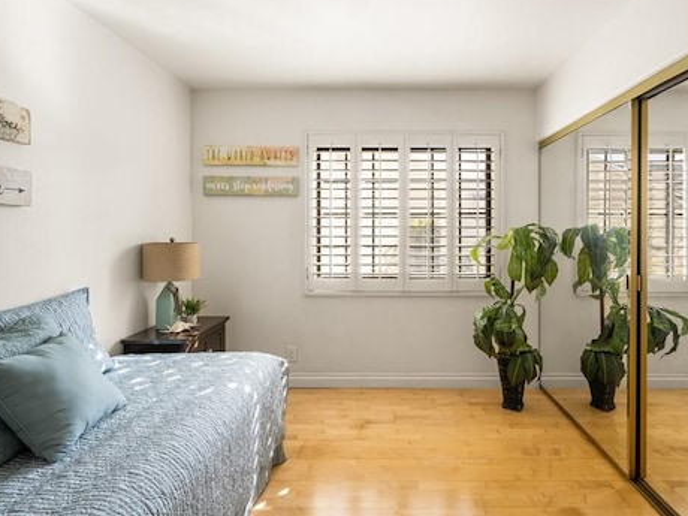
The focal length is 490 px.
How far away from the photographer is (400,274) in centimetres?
430

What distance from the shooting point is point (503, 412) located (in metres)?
3.72

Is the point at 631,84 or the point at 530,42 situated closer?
the point at 631,84

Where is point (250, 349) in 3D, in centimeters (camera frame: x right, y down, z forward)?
(-81, 80, 445)

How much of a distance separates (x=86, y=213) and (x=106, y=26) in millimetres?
1167

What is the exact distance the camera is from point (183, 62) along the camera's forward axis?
3.70 meters

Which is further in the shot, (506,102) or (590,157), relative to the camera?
(506,102)

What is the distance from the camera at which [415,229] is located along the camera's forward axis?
14.0 feet

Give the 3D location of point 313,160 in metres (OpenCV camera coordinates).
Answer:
(-0.26, -0.86, 4.32)

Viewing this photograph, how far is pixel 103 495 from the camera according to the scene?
1496mm

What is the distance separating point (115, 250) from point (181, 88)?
65.5 inches

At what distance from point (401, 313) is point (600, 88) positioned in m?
2.39

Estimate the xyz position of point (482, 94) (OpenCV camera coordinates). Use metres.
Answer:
(1.23, -1.44, 4.16)

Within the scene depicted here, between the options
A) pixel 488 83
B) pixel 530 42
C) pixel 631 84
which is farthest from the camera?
pixel 488 83

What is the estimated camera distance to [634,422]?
2.56 meters

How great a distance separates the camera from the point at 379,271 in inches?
170

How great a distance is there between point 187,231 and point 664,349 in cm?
367

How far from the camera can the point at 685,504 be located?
7.17ft

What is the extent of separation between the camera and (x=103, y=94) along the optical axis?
3.13 meters

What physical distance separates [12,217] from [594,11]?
125 inches

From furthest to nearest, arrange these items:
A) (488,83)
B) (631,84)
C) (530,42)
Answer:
(488,83) > (530,42) > (631,84)

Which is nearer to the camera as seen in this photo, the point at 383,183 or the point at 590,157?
the point at 590,157

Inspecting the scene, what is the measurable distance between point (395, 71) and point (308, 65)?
0.67m
